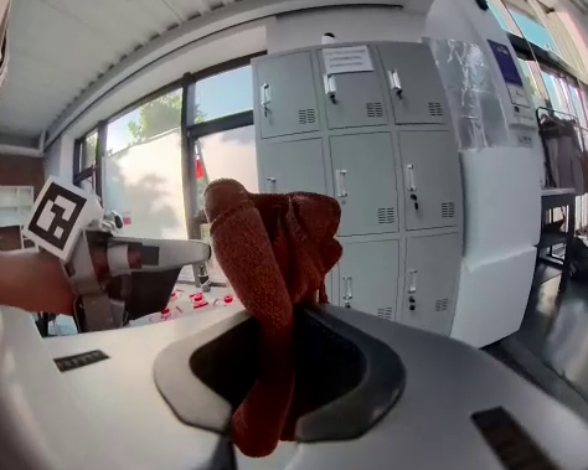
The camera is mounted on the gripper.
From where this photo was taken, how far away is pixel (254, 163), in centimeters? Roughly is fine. approx. 151 centimeters
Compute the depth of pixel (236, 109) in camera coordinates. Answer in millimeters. approx. 1451 millimeters
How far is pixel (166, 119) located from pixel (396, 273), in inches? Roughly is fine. approx. 97 inches
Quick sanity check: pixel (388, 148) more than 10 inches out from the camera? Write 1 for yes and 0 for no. 1
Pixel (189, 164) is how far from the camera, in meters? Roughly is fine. approx. 1.55 meters
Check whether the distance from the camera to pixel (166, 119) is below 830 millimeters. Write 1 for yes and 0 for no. 0
